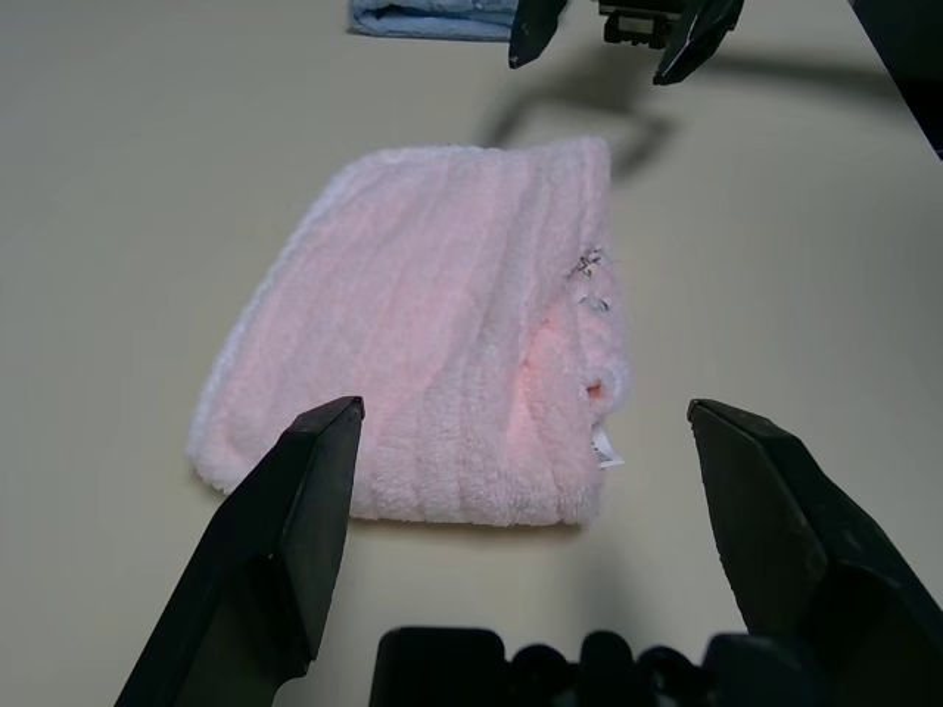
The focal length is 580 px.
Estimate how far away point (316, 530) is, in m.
0.090
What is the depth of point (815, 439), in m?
0.201
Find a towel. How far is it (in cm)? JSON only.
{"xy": [444, 290], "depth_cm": 21.0}
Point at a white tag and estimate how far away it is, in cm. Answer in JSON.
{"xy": [610, 460], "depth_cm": 19.9}
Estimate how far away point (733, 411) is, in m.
0.109
